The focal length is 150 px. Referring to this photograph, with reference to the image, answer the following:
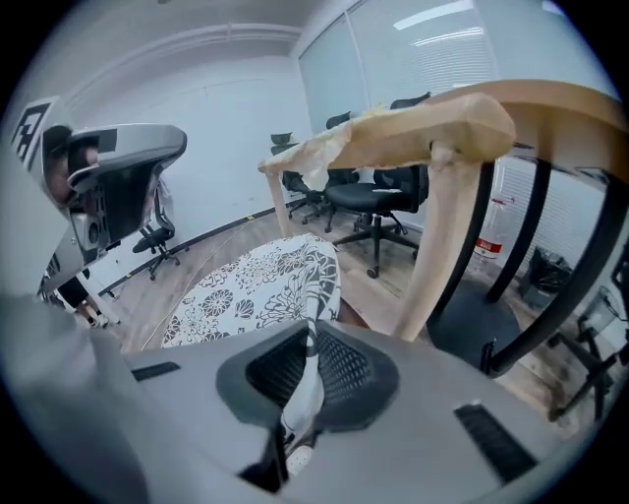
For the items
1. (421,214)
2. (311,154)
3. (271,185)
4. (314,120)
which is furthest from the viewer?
(314,120)

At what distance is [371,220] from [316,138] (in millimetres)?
821

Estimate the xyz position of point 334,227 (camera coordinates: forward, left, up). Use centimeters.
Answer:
(146.9, -18.4, 21.1)

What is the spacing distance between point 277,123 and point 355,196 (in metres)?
1.998

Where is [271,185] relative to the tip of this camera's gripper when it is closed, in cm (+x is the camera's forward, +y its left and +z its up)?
(21.3, 9.6, 19.9)

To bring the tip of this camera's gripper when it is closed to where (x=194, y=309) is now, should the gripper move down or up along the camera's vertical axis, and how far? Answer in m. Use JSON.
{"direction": "down", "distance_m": 0.077}

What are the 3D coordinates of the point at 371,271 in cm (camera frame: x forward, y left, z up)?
(83.0, -32.6, -13.1)

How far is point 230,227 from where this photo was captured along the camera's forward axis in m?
2.031

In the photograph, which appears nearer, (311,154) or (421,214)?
(311,154)

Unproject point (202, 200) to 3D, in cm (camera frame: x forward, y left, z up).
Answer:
(171.1, 158.0, 67.6)

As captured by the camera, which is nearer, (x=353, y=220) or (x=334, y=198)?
(x=334, y=198)

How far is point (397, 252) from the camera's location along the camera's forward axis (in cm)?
99.4

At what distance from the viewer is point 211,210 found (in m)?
1.821

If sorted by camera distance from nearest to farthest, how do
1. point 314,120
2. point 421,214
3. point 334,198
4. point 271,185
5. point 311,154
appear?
point 311,154 < point 271,185 < point 334,198 < point 421,214 < point 314,120

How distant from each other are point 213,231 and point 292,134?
6.159 feet

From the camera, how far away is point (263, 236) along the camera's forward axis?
1.579 meters

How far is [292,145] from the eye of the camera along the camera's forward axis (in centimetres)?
191.4

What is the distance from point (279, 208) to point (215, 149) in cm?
212.4

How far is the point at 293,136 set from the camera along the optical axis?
1.916m

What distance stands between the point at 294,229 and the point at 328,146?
1.441 metres

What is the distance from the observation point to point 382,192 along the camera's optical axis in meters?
0.748

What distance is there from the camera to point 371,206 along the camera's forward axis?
0.630 metres

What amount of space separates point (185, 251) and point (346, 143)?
7.650 feet

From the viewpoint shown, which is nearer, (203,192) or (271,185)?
(271,185)

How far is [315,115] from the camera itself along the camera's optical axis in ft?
5.342

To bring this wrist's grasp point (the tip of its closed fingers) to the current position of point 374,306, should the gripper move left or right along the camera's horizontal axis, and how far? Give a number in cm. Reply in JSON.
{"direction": "right", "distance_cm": 30.4}

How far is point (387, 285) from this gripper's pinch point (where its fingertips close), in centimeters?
80.6
